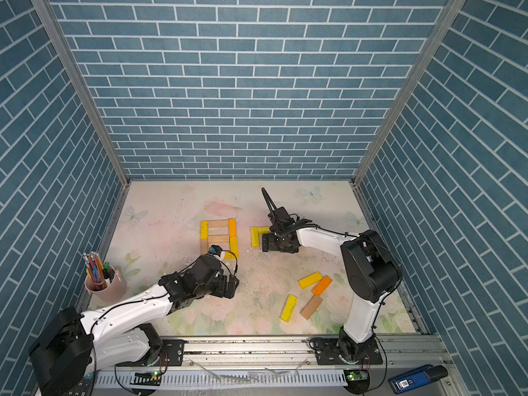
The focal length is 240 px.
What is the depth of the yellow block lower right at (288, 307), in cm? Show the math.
Actual size ≈ 9.0 cm
Opposite edges: (284, 320), (293, 294)
Apparent size = sqrt((293 - 284)^2 + (320 - 294)^2) = 28 px
Depth = focal length * actual size / apparent size = 240 * 9.0 / 28 = 77.1 cm
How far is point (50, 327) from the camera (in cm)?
43.7
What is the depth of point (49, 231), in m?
0.748
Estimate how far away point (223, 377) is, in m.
0.717
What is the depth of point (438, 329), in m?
0.796
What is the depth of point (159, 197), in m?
1.169
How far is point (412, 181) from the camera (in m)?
0.894
